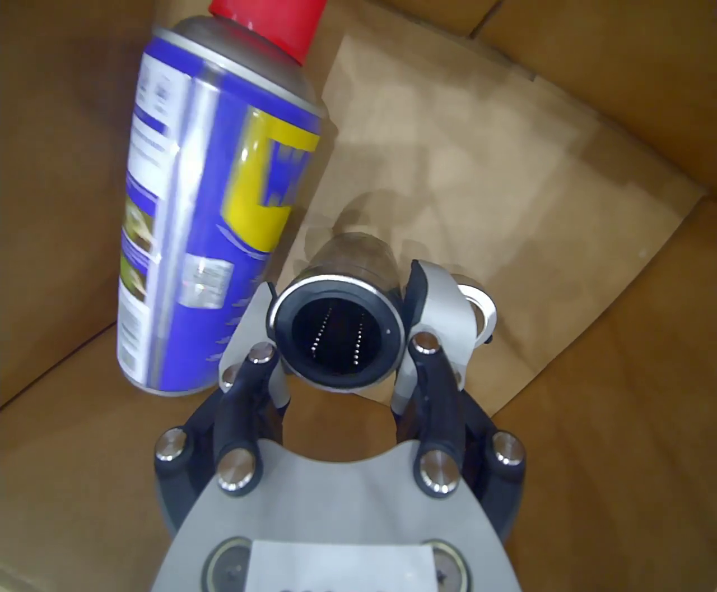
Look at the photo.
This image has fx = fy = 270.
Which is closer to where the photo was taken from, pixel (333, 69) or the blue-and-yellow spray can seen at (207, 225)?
The blue-and-yellow spray can seen at (207, 225), by the look of it.

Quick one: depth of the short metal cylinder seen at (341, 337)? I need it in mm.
Its depth is about 101 mm.

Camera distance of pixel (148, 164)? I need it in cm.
7.8 cm or so.

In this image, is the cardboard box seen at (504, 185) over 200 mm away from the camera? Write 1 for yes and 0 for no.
0

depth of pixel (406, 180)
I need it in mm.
Depth: 132 mm.

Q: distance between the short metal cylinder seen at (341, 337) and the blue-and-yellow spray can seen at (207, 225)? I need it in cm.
Straight line: 6.0 cm.

